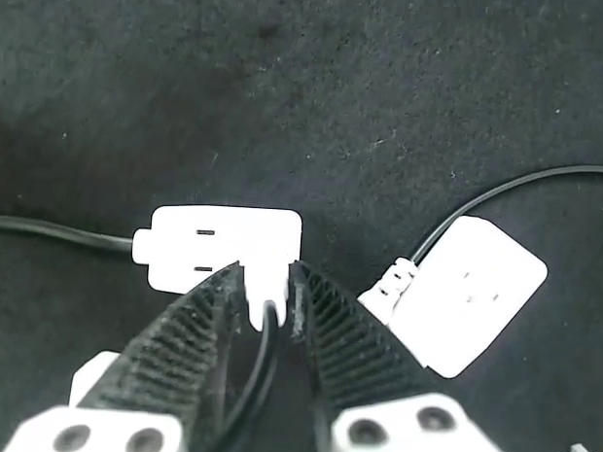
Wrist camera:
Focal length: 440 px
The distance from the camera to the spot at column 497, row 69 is 155 millimeters.
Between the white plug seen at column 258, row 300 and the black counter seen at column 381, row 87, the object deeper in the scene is the black counter.
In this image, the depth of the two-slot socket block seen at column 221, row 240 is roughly 144 millimeters.
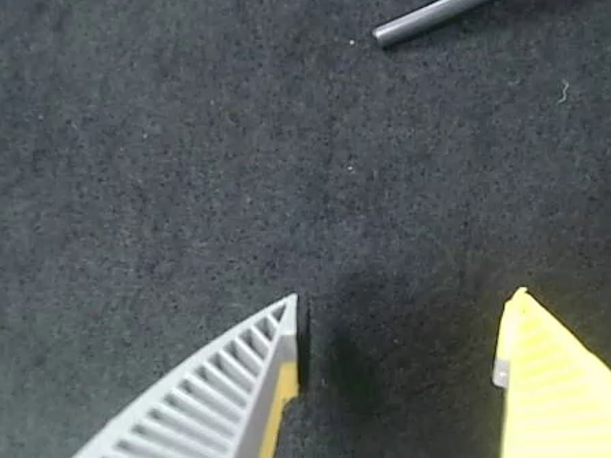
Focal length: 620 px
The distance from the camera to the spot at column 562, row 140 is 126 millimeters.
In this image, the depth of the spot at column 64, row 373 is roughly 142 millimeters.
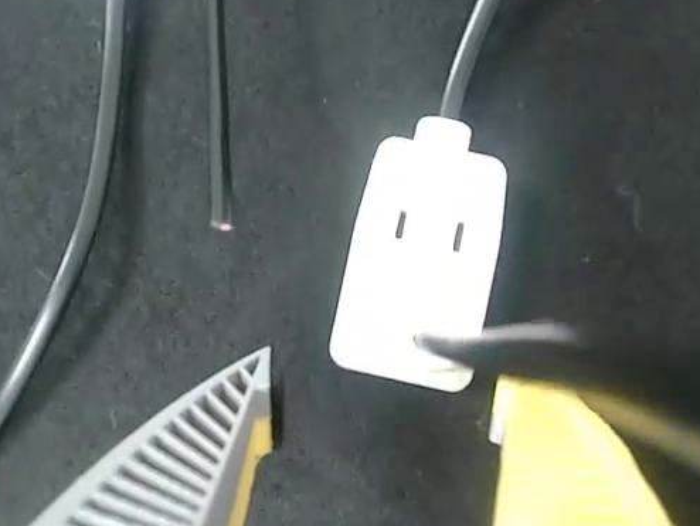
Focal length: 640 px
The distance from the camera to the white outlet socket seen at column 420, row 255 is 127 millimeters.
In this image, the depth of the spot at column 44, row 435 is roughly 151 millimeters.
